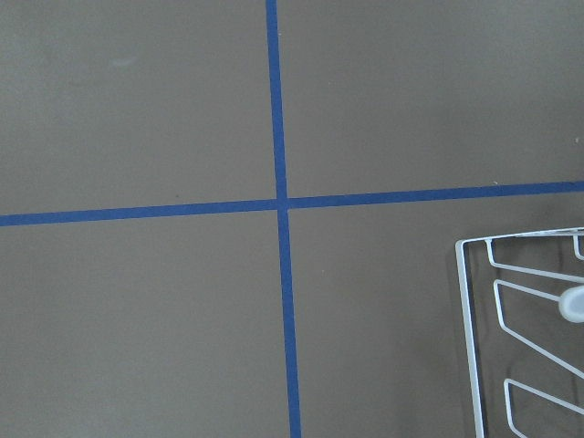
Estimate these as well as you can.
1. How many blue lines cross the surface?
There are two blue lines.
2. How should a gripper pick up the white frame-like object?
Close the gripper gently on its thin outer edge, since the slim bars could bend or snag.
3. Where along the depth axis is pixel x=384, y=400, counting from the camera? Measure in meters.
0.382 meters
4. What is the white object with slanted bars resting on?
The flat grey-brown surface
5. What's the camera depth reading for pixel x=221, y=348? Measure in meters.
0.386 meters
